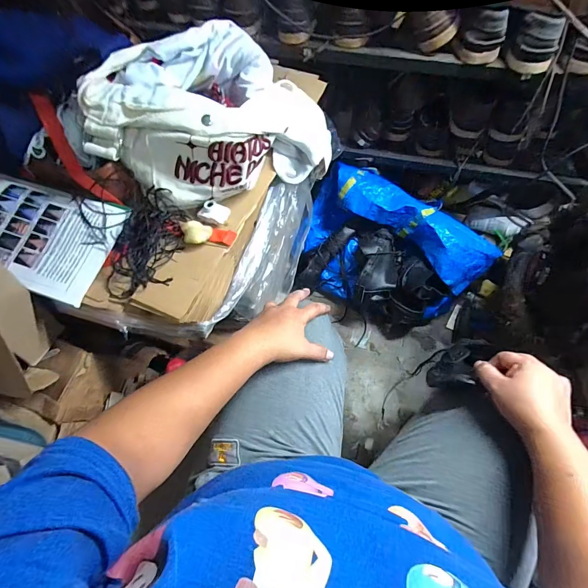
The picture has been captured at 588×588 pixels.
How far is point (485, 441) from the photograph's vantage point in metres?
0.387

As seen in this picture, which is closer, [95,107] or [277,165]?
[95,107]

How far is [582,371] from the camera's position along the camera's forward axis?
0.533m

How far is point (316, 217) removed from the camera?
903mm

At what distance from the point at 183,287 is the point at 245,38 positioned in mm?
361

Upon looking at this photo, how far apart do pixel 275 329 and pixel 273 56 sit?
0.605m

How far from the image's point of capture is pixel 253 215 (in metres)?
0.531

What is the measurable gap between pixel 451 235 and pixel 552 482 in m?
0.566

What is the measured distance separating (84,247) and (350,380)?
647 mm

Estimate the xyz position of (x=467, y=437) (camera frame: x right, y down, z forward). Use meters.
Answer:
(0.211, 0.175, 0.399)

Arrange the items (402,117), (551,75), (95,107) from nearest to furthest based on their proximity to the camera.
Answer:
(95,107), (551,75), (402,117)

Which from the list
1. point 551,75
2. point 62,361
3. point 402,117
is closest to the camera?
point 62,361

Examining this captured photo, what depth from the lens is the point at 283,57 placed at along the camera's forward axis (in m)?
0.697

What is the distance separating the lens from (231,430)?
0.415 m

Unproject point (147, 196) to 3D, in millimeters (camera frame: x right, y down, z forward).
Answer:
(-215, -143, 479)

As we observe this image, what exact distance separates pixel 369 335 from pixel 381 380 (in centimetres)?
12.3

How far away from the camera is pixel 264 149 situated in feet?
1.556

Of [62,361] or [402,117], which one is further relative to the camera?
[402,117]

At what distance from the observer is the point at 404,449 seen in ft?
1.505

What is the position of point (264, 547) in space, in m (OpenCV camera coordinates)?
(-0.017, 0.148, 0.190)

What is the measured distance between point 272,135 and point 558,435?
0.495m

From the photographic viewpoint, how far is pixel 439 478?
0.386 m

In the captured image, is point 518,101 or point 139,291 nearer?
point 139,291
